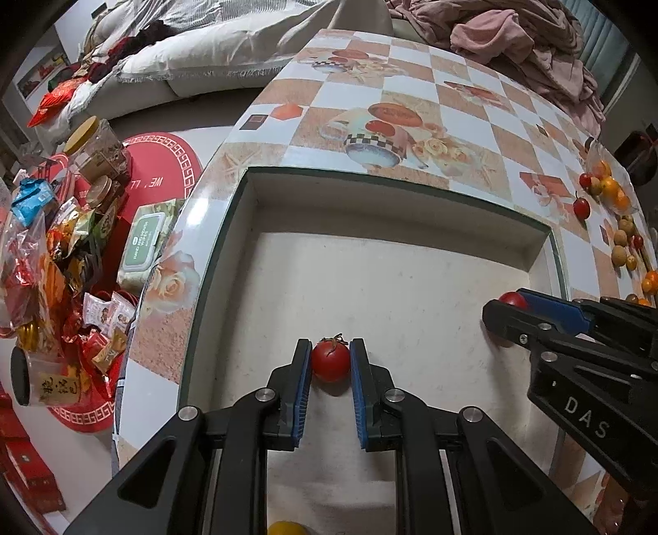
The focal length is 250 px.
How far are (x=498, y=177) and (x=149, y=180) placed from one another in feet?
2.018

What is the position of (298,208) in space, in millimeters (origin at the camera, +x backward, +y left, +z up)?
(-158, 21, 46)

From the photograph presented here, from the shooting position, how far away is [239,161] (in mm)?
178

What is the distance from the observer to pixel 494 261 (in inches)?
5.99

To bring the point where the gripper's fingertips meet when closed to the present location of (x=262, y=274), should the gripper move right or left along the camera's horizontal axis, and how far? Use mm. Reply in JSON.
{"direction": "left", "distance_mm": 41}

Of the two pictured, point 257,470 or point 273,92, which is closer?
point 257,470

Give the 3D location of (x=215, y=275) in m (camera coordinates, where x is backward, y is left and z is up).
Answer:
(-0.117, 0.058, 0.003)

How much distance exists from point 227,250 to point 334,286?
0.062 metres

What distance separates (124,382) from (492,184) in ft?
1.081

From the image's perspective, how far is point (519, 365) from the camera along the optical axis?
0.418 ft

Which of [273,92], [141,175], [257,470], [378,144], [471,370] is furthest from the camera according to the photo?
[141,175]

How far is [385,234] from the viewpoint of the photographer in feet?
0.510

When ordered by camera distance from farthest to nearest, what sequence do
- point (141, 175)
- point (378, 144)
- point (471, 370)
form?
point (141, 175) → point (378, 144) → point (471, 370)

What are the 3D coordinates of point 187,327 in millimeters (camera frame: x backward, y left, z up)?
(-136, 88, -28)

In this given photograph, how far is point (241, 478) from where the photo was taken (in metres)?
0.044

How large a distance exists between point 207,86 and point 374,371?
4.277ft

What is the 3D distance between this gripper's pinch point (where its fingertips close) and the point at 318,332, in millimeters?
11

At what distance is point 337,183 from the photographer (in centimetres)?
13.7

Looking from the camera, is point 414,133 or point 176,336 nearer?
point 176,336

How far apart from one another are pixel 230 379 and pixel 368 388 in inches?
3.17

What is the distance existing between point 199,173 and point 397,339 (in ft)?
1.565

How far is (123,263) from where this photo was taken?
0.291 metres

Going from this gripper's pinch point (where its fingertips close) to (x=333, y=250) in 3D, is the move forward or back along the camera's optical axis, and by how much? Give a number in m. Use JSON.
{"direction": "forward", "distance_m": 0.021}

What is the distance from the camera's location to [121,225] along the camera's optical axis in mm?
326

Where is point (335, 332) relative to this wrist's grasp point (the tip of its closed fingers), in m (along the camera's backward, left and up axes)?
(-0.004, -0.002, 0.007)

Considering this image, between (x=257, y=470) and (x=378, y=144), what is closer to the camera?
(x=257, y=470)

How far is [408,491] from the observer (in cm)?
4.1
